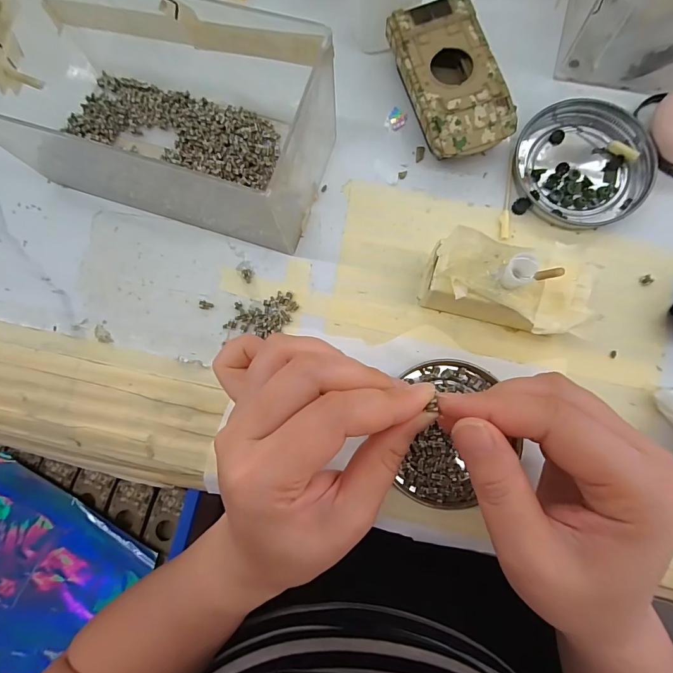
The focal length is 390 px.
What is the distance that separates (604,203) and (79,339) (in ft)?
1.091

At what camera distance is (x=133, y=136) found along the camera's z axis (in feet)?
0.872

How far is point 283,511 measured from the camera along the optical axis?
0.139 m

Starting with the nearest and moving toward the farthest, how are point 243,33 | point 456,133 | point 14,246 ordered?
point 243,33, point 456,133, point 14,246

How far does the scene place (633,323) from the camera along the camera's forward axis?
0.735 ft

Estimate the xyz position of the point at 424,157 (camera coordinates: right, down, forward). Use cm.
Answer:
(5.6, -11.2, 25.3)

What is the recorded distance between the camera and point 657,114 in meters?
0.234

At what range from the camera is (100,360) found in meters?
0.237

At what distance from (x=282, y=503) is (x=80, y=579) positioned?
51.7cm

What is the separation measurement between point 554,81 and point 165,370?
306 mm

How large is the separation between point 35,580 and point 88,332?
448 millimetres

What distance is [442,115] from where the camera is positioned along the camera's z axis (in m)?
0.232

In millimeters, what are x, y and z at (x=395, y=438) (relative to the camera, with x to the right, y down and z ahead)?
(24, 42, 155)

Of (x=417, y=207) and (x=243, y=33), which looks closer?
(x=243, y=33)

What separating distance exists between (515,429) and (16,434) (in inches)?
11.06

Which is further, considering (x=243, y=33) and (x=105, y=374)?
(x=105, y=374)

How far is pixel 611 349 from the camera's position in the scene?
221mm

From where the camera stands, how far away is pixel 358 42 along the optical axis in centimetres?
25.7

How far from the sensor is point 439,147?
0.231 metres

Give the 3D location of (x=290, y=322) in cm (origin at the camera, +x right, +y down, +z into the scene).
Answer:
(-2.8, -0.8, 23.6)

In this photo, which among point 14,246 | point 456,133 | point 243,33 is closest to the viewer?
point 243,33

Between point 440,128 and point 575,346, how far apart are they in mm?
148

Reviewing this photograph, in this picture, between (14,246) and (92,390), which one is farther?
(14,246)
